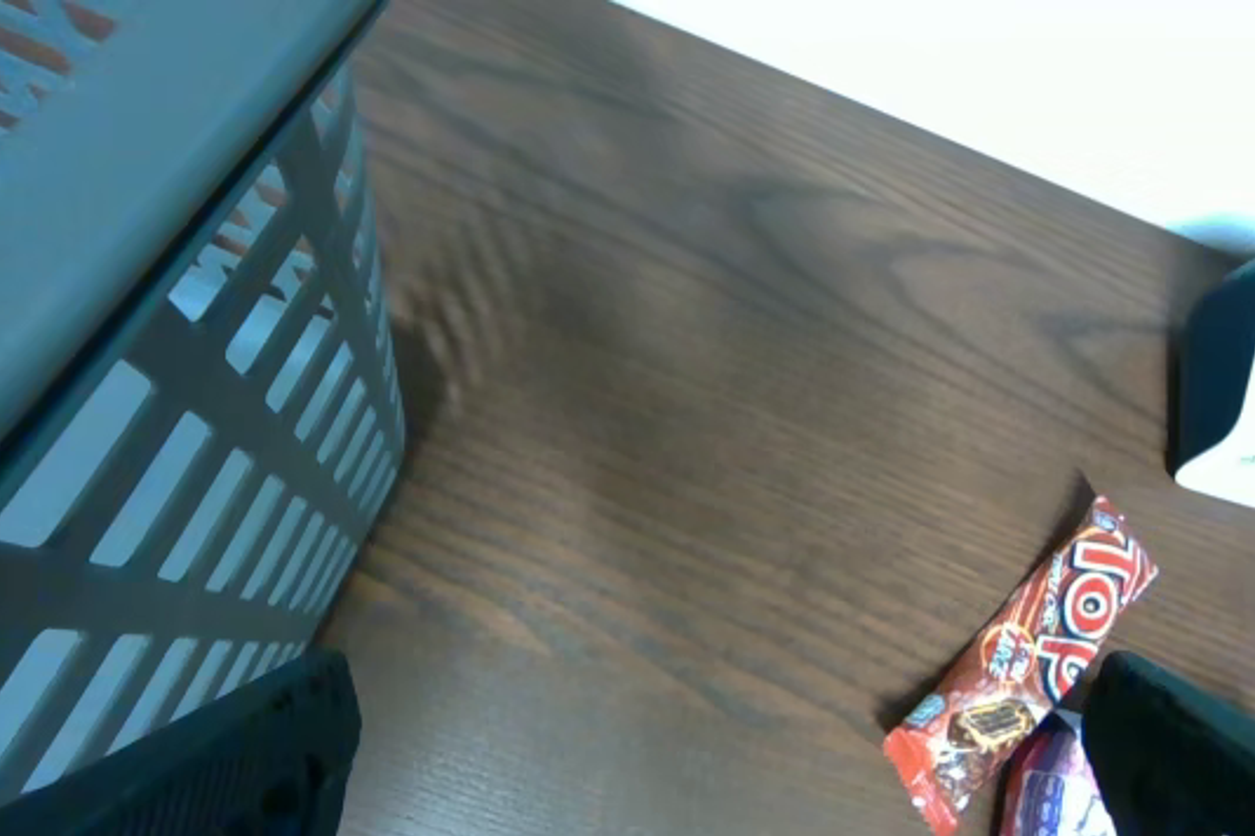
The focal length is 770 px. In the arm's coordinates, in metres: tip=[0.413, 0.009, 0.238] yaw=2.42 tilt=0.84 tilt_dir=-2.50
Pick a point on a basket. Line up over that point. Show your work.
Basket: pixel (184, 412)
Where the gripper would land: (585, 704)
Gap right in the image ≈ -0.081 m
Gap up in the image ≈ 0.042 m
Image right, in the arm's axes = (cos(yaw), sin(yaw)) = (cos(2.42), sin(2.42)) = (-0.751, 0.661)
Image up, in the arm's axes = (-sin(yaw), cos(yaw)) = (-0.661, -0.751)
Move = gap right × image right + gap up × image up = -0.081 × (-0.751, 0.661) + 0.042 × (-0.661, -0.751) = (0.033, -0.085) m
New position = tip + move = (0.413, 0.009) + (0.033, -0.085) = (0.446, -0.076) m
Distance to move = √(0.033² + (-0.085)²) = 0.091 m
Lined up before moving (within 0.02 m)? 0.091 ≥ 0.02, so no
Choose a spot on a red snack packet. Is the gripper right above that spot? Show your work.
Red snack packet: pixel (1030, 654)
Where the gripper would land: (585, 704)
Gap right in the image ≈ 0.198 m
Gap up in the image ≈ 0.023 m
Image right, in the arm's axes = (cos(yaw), sin(yaw)) = (cos(2.42), sin(2.42)) = (-0.751, 0.661)
Image up, in the arm's axes = (-sin(yaw), cos(yaw)) = (-0.661, -0.751)
Move = gap right × image right + gap up × image up = 0.198 × (-0.751, 0.661) + 0.023 × (-0.661, -0.751) = (-0.164, 0.114) m
New position = tip + move = (0.413, 0.009) + (-0.164, 0.114) = (0.249, 0.123) m
Distance to move = √((-0.164)² + 0.114²) = 0.200 m
Lined up (within 0.02 m)? 0.200 ≥ 0.02, so no
